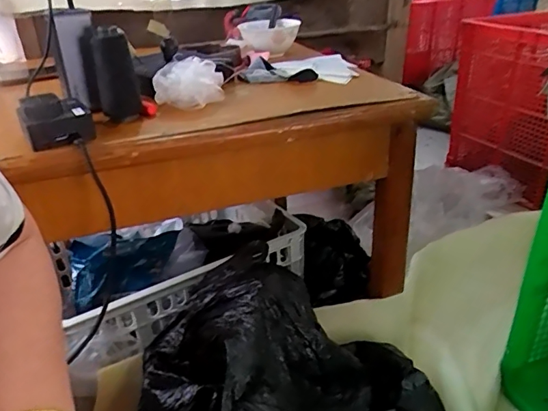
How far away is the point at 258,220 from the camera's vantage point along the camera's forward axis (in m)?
1.112

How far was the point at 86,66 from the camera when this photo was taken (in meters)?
0.642

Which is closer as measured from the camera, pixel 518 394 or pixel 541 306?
pixel 541 306

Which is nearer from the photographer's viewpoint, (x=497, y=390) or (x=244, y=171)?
(x=244, y=171)

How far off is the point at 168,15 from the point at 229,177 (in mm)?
714

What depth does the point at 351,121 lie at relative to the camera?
647 millimetres

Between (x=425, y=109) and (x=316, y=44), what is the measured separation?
758mm

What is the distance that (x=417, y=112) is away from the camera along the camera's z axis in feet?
2.276

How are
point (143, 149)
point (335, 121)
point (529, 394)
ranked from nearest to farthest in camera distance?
point (143, 149) < point (335, 121) < point (529, 394)

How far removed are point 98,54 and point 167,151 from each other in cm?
15.3

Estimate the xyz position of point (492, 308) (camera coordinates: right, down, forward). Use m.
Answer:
(0.471, 0.222, 1.032)

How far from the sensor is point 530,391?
0.872 m

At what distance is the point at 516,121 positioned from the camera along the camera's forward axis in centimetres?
146.4

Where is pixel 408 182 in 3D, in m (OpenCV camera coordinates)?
(0.212, -0.036, 0.755)

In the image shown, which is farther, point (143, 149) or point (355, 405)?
point (355, 405)

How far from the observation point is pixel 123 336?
2.667 feet

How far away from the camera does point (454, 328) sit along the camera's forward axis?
3.641 ft

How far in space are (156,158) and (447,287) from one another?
77.9 centimetres

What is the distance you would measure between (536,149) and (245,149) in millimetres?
1158

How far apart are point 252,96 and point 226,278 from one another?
0.971 feet

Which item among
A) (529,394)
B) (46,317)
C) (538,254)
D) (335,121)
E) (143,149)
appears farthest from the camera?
(529,394)

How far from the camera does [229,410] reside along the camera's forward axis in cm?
46.9

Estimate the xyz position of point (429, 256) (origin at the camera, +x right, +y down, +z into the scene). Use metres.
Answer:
(0.349, 0.114, 1.076)
